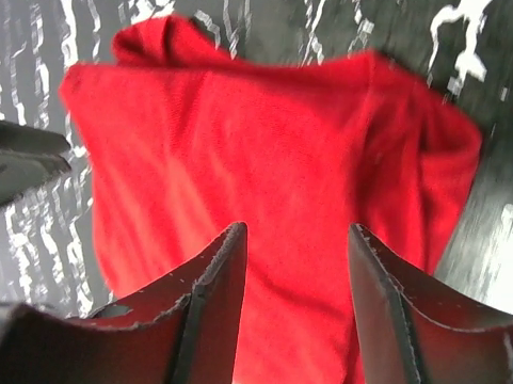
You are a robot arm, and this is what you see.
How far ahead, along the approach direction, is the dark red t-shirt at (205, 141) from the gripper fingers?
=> Something like 77 millimeters.
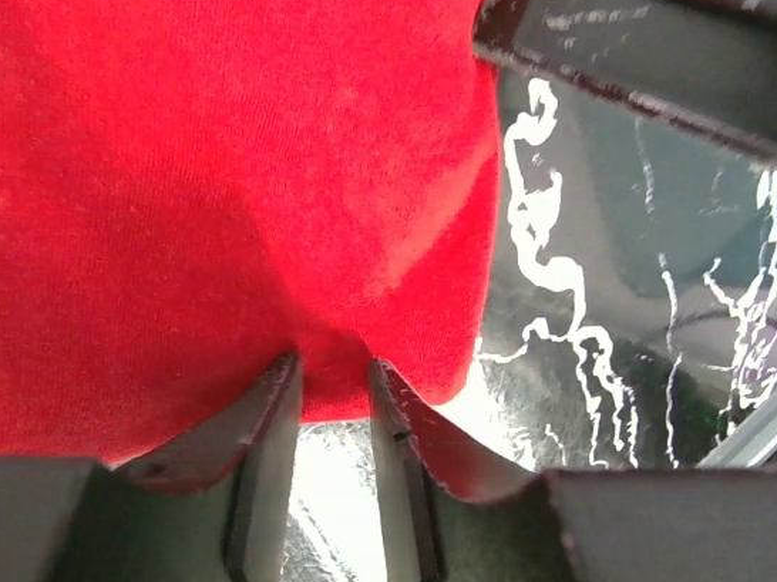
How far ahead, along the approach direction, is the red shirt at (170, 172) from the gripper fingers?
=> Something like 17 millimeters.
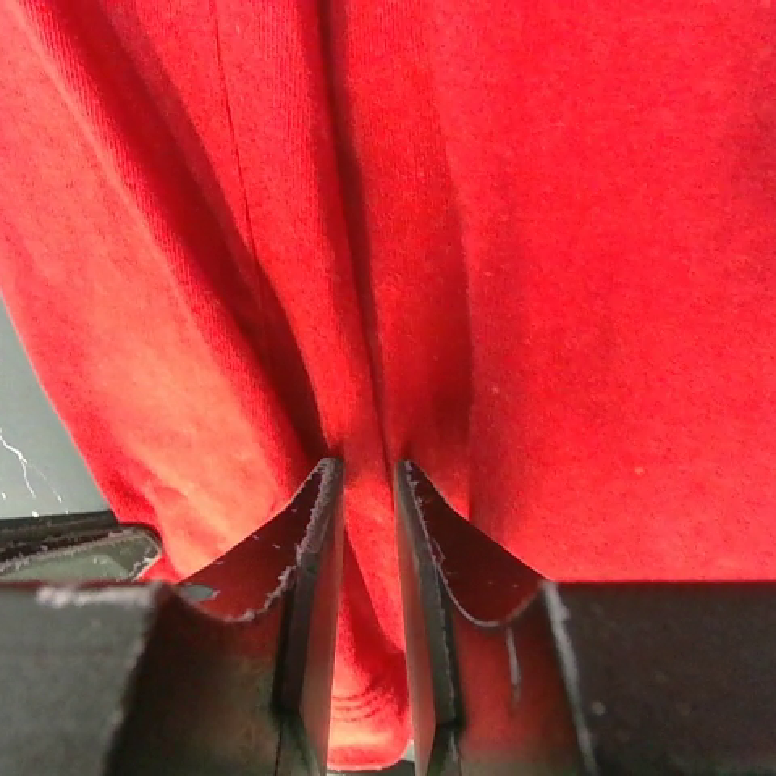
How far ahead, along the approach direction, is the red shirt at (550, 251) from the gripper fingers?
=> Something like 6 millimeters.
